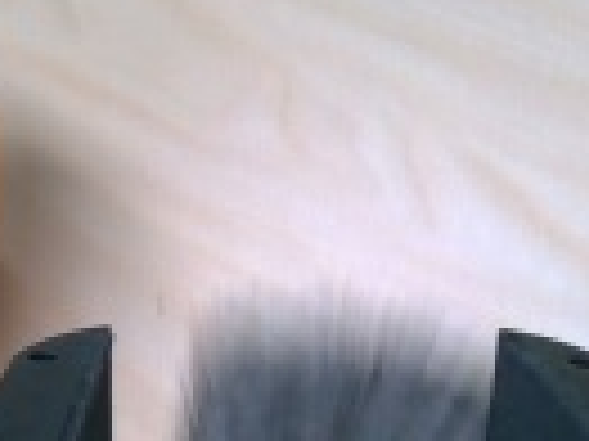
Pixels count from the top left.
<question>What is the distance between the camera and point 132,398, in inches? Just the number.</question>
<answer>7.8</answer>
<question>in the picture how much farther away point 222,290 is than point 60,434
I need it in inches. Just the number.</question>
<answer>5.5</answer>
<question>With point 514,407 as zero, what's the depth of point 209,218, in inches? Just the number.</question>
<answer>5.4</answer>
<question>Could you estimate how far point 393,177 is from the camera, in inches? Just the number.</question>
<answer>9.3</answer>
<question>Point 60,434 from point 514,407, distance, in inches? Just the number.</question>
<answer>1.8</answer>
